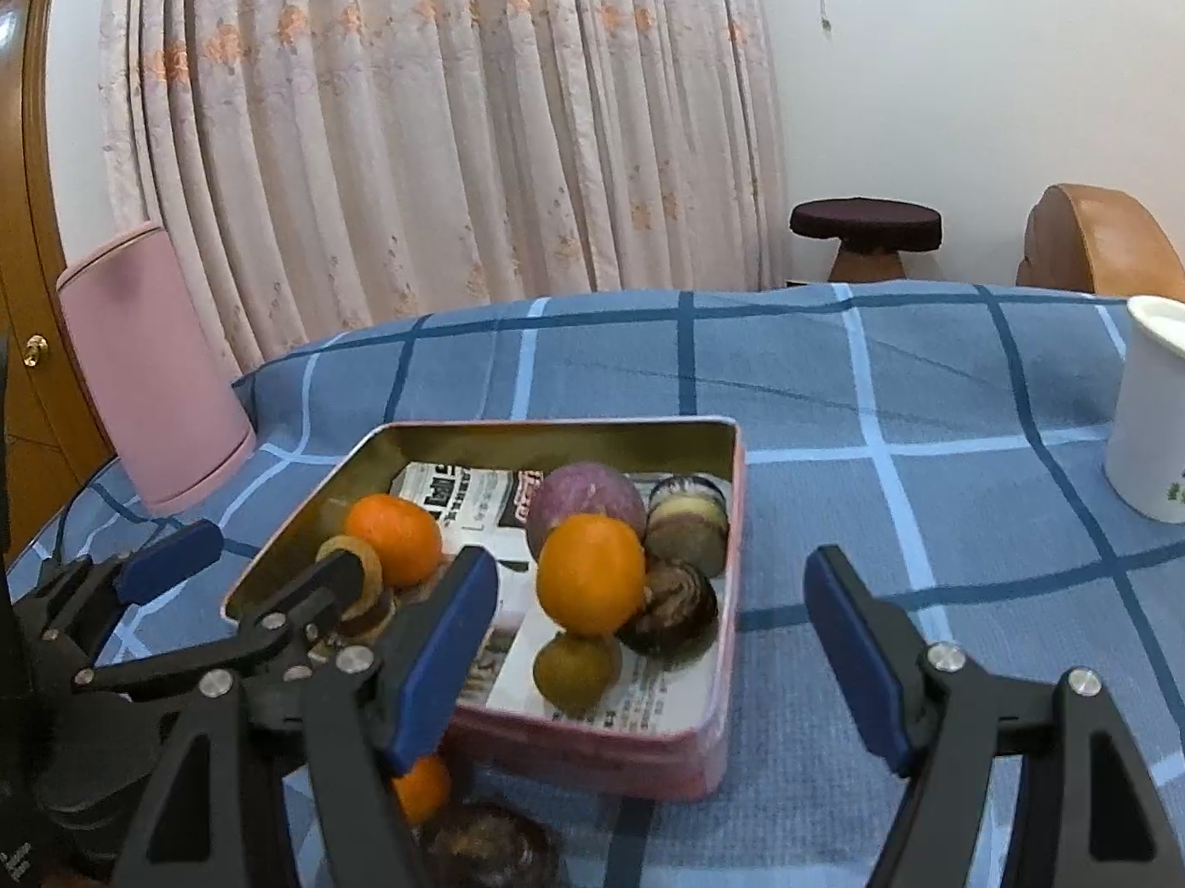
**Question:** Can you estimate how wide the orange at (588, 583) actually is? Use mm.
**Answer:** 34 mm

**Question:** How far is the dark brown wrinkled fruit at (678, 618) to the orange at (588, 583)? Use mm.
**Answer:** 39 mm

